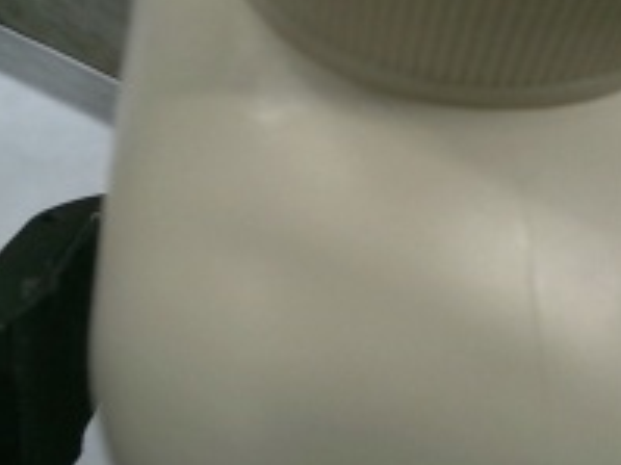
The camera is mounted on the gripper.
measured depth of point (42, 379) = 74 mm
point (95, 70) depth beyond point (1, 435) = 204 mm
farther target (point (42, 141), point (48, 279)) = point (42, 141)
